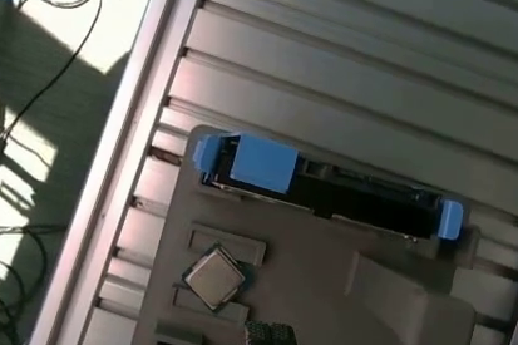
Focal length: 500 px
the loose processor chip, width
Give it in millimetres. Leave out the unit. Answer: 37
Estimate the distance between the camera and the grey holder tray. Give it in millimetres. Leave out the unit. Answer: 366
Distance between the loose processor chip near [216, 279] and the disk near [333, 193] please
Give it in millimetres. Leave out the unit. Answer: 160
